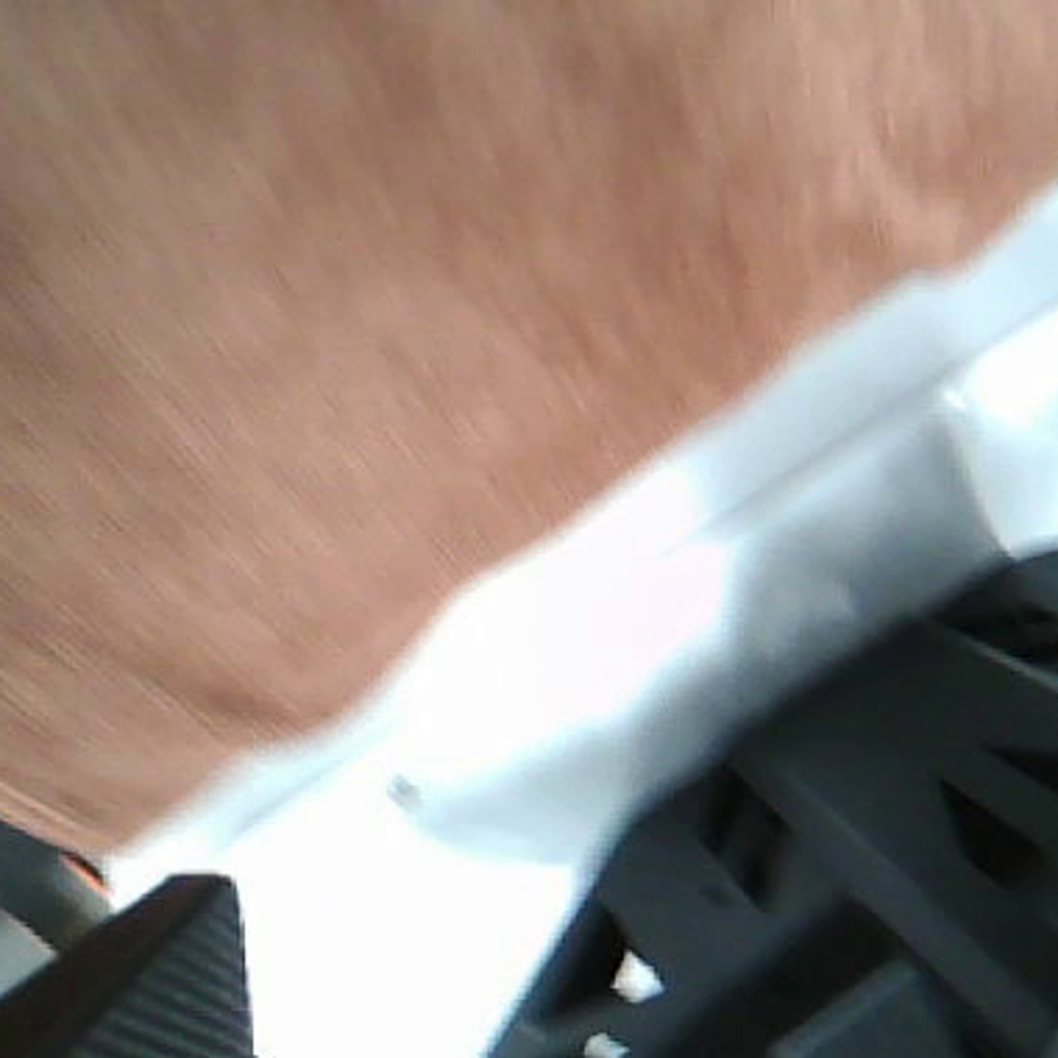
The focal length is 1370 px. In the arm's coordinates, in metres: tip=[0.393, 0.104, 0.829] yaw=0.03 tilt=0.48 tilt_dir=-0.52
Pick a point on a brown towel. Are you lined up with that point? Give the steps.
Brown towel: pixel (215, 321)
Where the gripper would land: (377, 456)
Gap right in the image ≈ -0.019 m
Gap up in the image ≈ 0.027 m
Image right, in the arm's axes = (cos(yaw), sin(yaw)) = (cos(0.03), sin(0.03)) = (1.000, 0.030)
Image up, in the arm's axes = (-sin(yaw), cos(yaw)) = (-0.030, 1.000)
Move = gap right × image right + gap up × image up = -0.019 × (1.000, 0.030) + 0.027 × (-0.030, 1.000) = (-0.020, 0.026) m
New position = tip + move = (0.393, 0.104) + (-0.020, 0.026) = (0.373, 0.130) m
Length of the move = √((-0.020)² + 0.026²) = 0.033 m
Lined up (within 0.02 m)? 0.033 ≥ 0.02, so no
